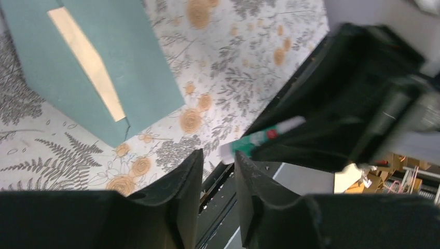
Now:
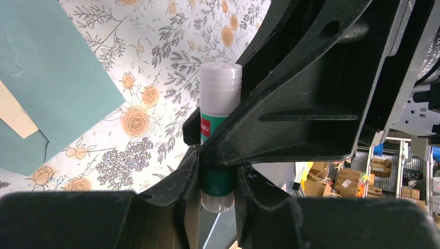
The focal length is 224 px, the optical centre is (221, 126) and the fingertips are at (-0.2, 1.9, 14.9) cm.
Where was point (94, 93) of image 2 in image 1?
[164, 95]
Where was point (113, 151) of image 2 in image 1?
[170, 142]
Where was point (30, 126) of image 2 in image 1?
[121, 113]
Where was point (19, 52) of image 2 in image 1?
[123, 63]
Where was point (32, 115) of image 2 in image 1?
[124, 106]
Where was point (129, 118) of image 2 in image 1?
[186, 117]
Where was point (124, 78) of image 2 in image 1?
[187, 85]
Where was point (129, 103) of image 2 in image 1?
[187, 105]
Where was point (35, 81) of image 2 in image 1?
[129, 83]
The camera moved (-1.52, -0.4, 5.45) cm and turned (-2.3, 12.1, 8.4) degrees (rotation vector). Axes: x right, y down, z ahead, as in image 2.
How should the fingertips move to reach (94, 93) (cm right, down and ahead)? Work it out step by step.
Same point in image 1: (164, 95)
Lens distortion: small, but the point shifts too little to triangulate reliably
Depth ≈ 25.5 cm
Right of the camera = (x - centre x) * depth / focal length = (94 - 221) * 25.5 / 224 = -14.5 cm
Down from the camera = (y - centre y) * depth / focal length = (93 - 126) * 25.5 / 224 = -3.8 cm
From the fingertips = (right, down, depth) - fingertips = (-14.5, -3.8, 25.5) - (-0.2, 1.9, 14.9) = (-14.3, -5.7, 10.6) cm
Between the fingers? no
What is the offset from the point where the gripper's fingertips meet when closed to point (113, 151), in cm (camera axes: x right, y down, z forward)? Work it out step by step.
Same point in image 1: (170, 142)
Lens distortion: small
Without the rotation = (170, 142) rotated by (2.3, -12.1, -8.4) degrees = (120, 145)
Parallax in x = 120 - 113 = 7 px, too small to triangulate
Depth ≈ 28.0 cm
Right of the camera = (x - centre x) * depth / focal length = (113 - 221) * 28.0 / 224 = -13.5 cm
Down from the camera = (y - centre y) * depth / focal length = (151 - 126) * 28.0 / 224 = 3.1 cm
From the fingertips = (right, down, depth) - fingertips = (-13.5, 3.1, 28.0) - (-0.2, 1.9, 14.9) = (-13.3, 1.2, 13.1) cm
Between the fingers? no
